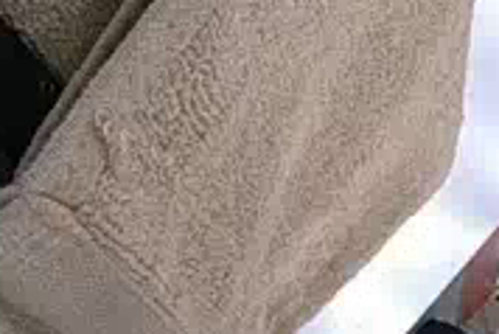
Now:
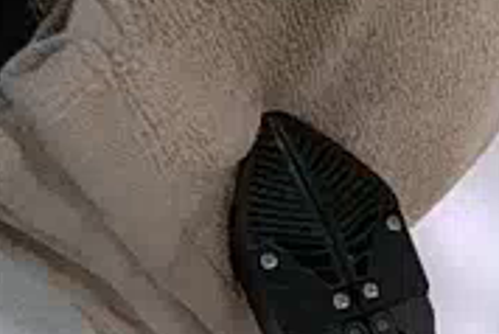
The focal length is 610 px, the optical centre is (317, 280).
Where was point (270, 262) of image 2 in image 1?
moved
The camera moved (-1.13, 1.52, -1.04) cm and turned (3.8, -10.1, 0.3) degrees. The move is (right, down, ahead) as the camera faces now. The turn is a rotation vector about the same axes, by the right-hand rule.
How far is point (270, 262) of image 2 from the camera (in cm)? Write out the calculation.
Same point in image 1: it moved, so can't triangulate
Depth ≈ 19.8 cm
